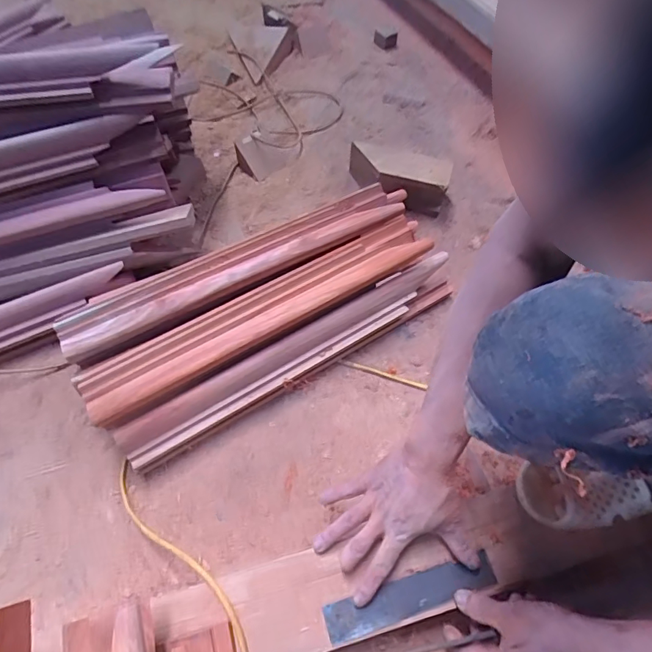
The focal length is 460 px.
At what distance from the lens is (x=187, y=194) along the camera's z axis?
34.02 inches

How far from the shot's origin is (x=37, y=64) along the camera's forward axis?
61.2cm

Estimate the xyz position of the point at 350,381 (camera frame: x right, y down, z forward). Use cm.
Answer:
(3.7, 8.4, 69.2)

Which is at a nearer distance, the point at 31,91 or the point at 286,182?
the point at 31,91

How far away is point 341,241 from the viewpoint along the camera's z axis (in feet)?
2.298

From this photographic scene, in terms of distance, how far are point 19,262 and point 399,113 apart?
80.8 centimetres

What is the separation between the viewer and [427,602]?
0.499m

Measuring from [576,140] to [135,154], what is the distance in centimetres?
61.9

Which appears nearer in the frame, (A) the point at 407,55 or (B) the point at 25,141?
(B) the point at 25,141

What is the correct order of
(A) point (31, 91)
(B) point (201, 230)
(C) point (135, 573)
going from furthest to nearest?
(B) point (201, 230) > (A) point (31, 91) > (C) point (135, 573)

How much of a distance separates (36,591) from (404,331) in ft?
1.986

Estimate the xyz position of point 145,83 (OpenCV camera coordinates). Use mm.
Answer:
(-262, -353, 663)

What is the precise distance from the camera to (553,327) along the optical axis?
274 mm

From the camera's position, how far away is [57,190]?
2.193 feet

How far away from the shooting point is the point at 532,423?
281 mm

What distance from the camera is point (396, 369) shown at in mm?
701

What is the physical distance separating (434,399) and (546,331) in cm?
21.2

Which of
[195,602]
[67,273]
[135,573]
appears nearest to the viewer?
[195,602]

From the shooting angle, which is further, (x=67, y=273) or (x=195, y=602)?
(x=67, y=273)

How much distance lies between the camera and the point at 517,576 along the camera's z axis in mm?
519

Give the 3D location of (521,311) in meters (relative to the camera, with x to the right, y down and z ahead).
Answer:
(0.128, -0.010, 0.298)

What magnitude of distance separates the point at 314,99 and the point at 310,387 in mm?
684

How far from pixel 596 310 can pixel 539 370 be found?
4.9 cm
